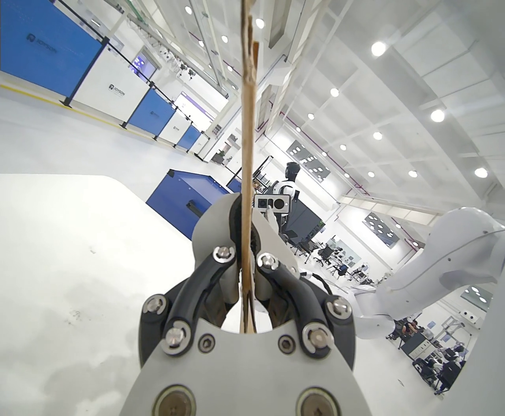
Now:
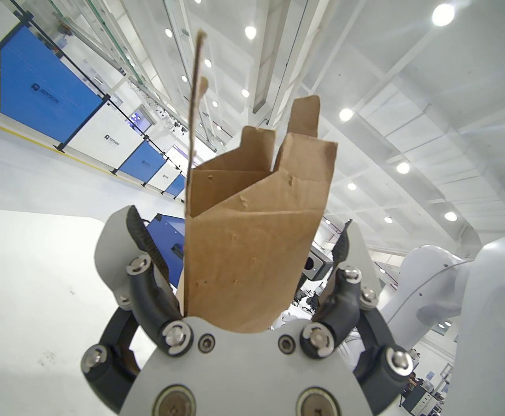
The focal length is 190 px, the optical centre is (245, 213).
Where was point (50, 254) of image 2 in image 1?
[66, 216]
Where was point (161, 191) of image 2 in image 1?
[173, 144]
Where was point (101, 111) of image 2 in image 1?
[102, 58]
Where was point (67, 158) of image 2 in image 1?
[75, 113]
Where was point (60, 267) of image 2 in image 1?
[77, 228]
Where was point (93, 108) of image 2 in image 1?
[93, 55]
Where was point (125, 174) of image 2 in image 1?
[135, 127]
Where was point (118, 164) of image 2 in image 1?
[126, 117]
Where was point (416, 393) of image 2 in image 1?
[415, 339]
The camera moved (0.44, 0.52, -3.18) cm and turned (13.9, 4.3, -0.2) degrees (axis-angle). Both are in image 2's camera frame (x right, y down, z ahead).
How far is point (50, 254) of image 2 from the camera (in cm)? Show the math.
In image 1: (66, 216)
Lens distortion: too large to triangulate
Depth ≈ 35.8 cm
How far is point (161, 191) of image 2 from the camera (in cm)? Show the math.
In image 1: (173, 144)
Lens distortion: small
With the camera's turn undone = (173, 144) rotated by (-13.9, -4.3, 0.2) degrees = (161, 191)
Shift in x = 161 - 161 = 0 px, too small to triangulate
Depth ≈ 559.7 cm
